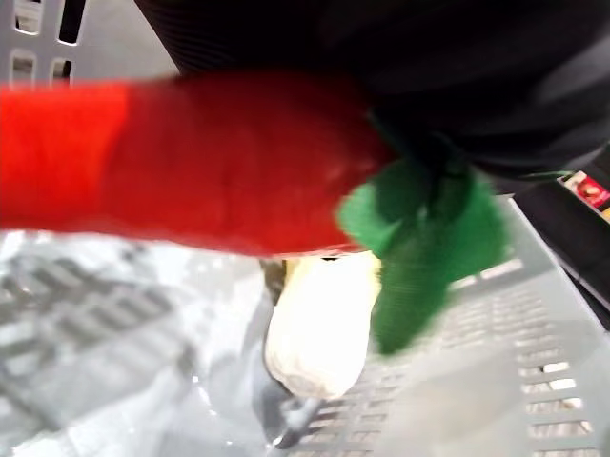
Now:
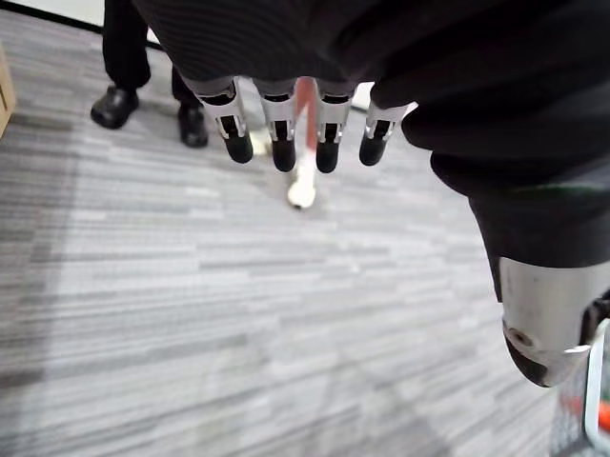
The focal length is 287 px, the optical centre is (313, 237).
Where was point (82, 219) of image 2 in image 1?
out of view
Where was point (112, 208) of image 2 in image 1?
out of view
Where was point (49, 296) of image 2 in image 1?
out of view
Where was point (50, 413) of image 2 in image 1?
out of view
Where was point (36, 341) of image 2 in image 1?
out of view
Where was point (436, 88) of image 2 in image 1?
on the gripper
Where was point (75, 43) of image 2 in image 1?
out of view
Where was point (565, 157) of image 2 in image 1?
on the gripper
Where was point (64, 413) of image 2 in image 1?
out of view
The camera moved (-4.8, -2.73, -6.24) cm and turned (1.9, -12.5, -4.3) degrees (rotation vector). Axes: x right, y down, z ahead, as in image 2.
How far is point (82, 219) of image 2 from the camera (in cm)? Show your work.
Same point in image 1: out of view, so can't triangulate
Estimated depth ≈ 75.8 cm
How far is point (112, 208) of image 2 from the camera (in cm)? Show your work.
Same point in image 1: out of view, so can't triangulate
Estimated depth ≈ 81.0 cm
